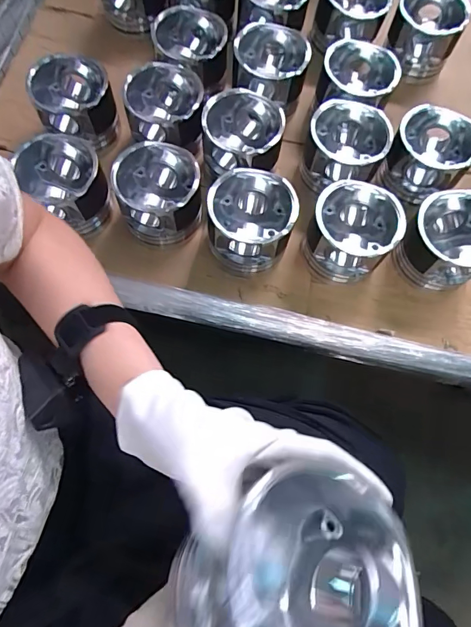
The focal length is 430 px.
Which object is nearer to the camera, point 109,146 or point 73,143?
point 73,143

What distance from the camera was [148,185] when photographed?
1.984 feet

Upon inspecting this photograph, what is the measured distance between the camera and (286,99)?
66.0 cm

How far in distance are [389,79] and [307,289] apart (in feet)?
1.181

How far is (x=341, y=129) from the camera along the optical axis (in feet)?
2.102

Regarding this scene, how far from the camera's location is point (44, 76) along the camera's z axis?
25.63 inches

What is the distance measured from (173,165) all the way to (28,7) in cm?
53.4

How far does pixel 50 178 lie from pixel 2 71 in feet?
1.006

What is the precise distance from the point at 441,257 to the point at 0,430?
0.502 meters

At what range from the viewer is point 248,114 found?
2.036 ft

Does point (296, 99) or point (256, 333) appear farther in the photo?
point (296, 99)

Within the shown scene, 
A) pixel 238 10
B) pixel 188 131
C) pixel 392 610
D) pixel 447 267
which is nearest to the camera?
pixel 392 610

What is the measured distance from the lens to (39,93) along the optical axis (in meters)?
0.642

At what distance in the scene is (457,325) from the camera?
0.602 m

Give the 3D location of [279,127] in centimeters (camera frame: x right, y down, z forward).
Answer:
(6.4, -26.9, 62.2)

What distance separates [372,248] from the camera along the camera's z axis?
0.542 metres

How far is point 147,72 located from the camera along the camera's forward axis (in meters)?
0.627

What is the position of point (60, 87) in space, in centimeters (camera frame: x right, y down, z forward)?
(-26.2, -33.9, 64.4)

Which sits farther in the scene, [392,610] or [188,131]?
[188,131]

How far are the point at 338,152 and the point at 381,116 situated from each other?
0.354ft

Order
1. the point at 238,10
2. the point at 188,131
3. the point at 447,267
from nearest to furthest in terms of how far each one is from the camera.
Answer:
the point at 447,267 → the point at 188,131 → the point at 238,10

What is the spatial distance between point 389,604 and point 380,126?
23.29 inches

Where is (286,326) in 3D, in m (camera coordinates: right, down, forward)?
(0.066, 0.017, 0.560)
